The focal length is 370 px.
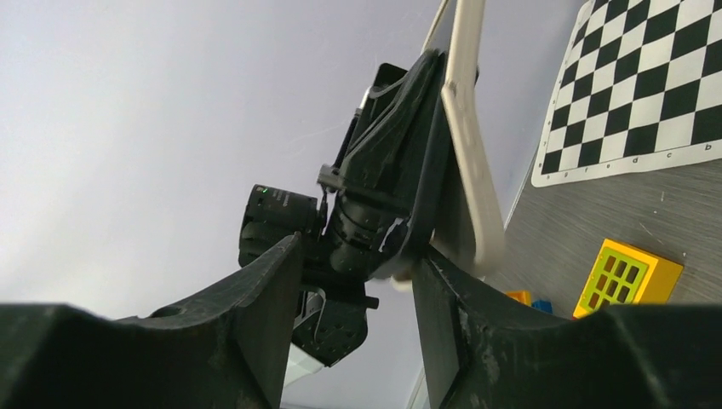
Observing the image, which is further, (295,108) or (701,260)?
(295,108)

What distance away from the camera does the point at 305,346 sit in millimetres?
317

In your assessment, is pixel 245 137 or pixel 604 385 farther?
pixel 245 137

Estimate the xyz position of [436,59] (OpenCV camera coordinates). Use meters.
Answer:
(0.032, -0.064, 0.160)

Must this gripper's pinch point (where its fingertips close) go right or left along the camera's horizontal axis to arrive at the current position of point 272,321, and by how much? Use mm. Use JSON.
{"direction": "left", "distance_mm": 21}

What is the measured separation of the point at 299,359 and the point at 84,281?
562 millimetres

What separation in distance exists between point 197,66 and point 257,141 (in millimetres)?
150

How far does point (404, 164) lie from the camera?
19.5 cm

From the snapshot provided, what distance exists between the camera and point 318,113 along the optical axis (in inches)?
25.05

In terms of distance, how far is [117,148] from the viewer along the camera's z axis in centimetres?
60.9

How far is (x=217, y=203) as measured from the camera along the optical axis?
654 millimetres

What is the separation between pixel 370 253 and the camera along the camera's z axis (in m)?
0.280

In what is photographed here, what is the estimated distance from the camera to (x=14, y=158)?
0.593 m

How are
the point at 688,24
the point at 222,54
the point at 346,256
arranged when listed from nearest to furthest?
the point at 346,256 → the point at 688,24 → the point at 222,54

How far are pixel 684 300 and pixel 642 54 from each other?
0.306 meters

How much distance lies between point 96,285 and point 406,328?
600mm

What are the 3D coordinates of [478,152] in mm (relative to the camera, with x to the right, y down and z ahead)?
(41, -19, 130)

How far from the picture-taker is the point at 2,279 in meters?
0.642

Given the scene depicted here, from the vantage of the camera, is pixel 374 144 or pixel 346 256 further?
pixel 346 256

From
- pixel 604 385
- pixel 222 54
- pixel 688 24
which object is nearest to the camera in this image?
pixel 604 385

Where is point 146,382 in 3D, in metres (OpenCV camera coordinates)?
(-0.028, 0.023, 0.048)

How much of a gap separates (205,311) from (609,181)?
51.9 centimetres

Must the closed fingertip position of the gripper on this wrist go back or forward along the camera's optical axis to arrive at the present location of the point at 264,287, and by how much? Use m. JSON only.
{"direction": "back", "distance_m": 0.057}

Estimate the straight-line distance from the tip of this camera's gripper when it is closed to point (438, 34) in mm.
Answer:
112

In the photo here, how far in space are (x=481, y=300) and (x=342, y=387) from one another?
803mm

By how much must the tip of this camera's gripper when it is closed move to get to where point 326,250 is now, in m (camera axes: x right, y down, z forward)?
(-0.026, 0.019, 0.147)

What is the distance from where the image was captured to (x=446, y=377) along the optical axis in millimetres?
85
